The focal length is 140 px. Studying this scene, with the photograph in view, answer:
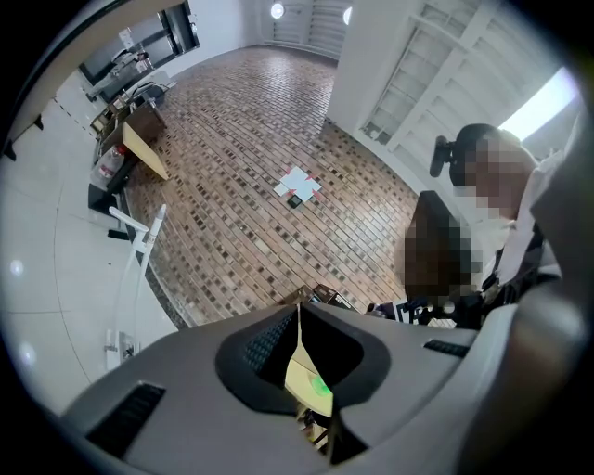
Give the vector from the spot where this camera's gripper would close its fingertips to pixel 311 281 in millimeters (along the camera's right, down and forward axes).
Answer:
(81, 268, 825)

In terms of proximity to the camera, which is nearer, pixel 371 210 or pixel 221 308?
pixel 221 308

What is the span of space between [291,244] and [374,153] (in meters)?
1.270

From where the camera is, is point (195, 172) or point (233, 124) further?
point (233, 124)

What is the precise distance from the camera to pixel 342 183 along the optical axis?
111.8 centimetres

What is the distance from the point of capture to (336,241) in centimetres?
100.6

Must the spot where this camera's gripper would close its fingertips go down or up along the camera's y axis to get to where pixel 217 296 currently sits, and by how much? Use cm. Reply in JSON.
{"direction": "down", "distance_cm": 38.1}

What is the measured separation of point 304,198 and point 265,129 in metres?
0.897

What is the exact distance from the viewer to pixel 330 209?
1.058m

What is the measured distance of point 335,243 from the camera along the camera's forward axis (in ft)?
3.290

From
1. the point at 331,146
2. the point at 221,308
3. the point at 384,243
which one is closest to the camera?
the point at 221,308

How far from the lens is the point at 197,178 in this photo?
104.4cm

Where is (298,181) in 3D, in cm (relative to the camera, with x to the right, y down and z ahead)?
(0.0, -43.5, 109.1)

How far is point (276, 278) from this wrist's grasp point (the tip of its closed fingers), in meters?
0.863

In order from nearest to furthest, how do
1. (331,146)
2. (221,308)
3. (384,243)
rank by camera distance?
1. (221,308)
2. (384,243)
3. (331,146)

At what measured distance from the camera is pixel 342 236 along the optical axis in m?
1.019

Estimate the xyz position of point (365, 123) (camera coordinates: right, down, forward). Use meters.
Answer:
(0.764, -1.275, 1.264)

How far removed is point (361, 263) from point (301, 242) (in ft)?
1.567

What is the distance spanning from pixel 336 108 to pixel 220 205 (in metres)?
1.524

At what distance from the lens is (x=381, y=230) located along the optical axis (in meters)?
1.053

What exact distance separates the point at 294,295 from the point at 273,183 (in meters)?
0.862

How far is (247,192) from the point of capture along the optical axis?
41.07 inches

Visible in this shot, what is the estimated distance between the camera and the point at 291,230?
39.42 inches

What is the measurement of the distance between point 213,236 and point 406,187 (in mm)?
1814

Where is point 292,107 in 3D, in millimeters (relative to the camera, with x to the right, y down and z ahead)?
(-67, -1525, 1323)

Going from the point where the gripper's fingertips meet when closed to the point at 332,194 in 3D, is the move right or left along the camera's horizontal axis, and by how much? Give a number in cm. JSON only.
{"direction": "right", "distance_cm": 26.8}
